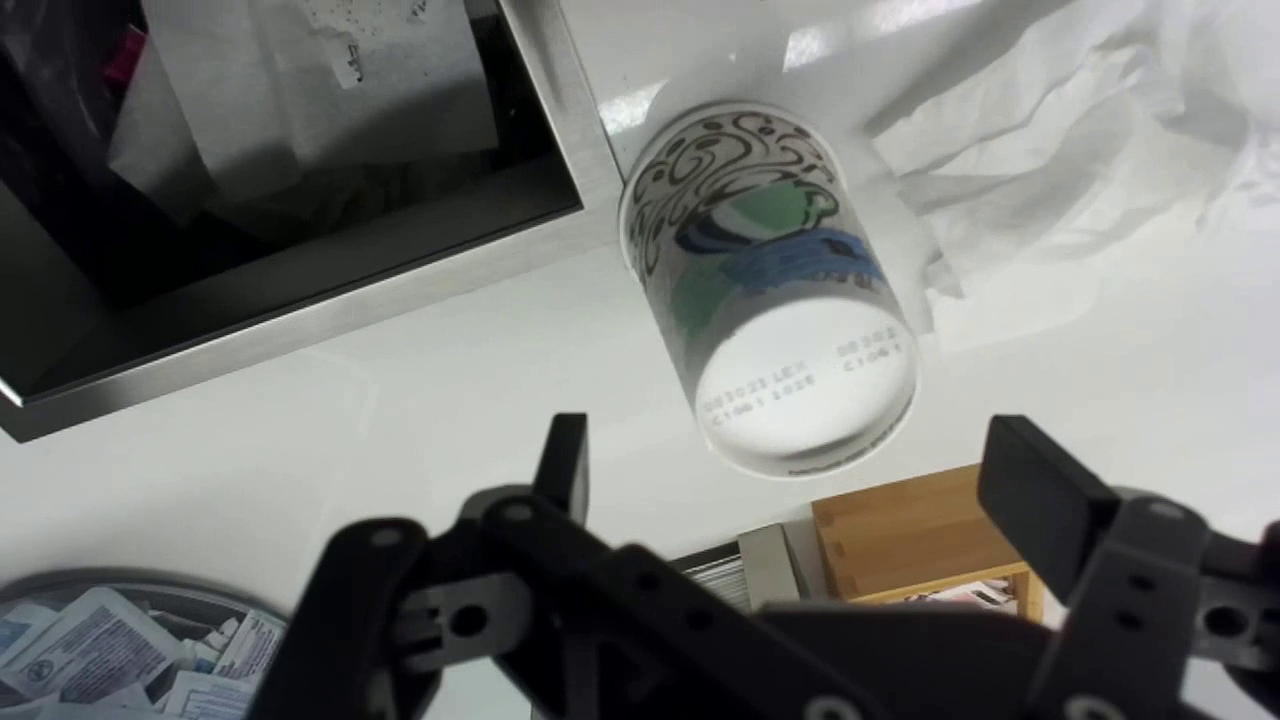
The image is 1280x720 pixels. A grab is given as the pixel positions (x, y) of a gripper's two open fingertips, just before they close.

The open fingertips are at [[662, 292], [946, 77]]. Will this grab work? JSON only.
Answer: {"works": false, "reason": "slips"}

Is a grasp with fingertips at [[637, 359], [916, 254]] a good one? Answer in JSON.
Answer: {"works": true}

